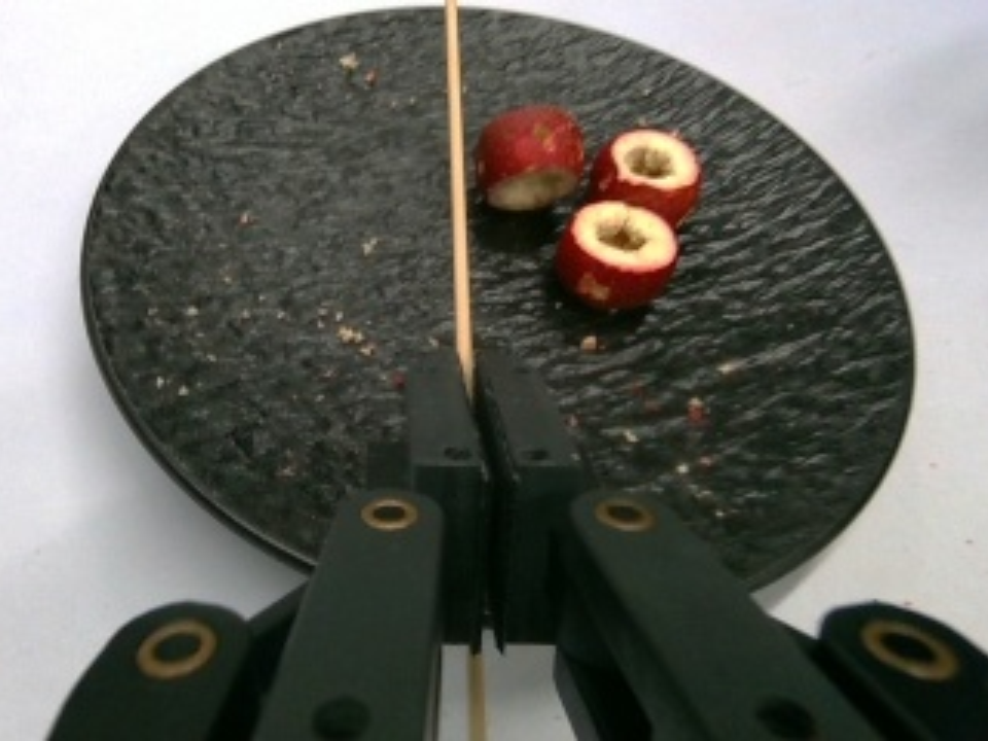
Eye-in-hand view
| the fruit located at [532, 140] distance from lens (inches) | 6.9 |
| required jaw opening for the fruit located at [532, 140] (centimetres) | 2.8 |
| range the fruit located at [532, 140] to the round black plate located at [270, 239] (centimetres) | 7.4 |
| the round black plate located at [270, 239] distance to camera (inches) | 7.0 |
